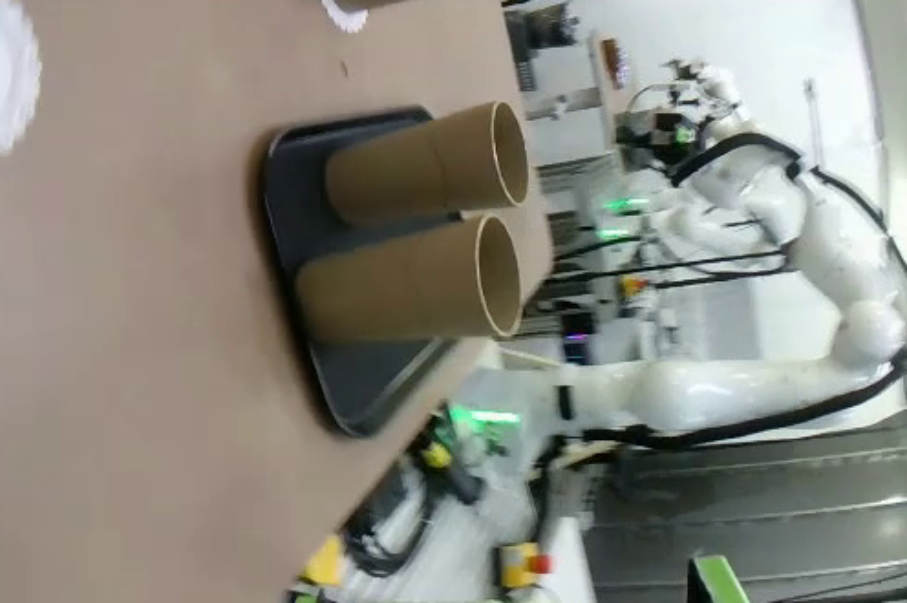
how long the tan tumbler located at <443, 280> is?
approx. 16.4 centimeters
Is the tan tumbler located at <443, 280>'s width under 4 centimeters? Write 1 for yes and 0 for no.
0
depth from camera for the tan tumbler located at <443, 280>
approx. 42.2 centimeters
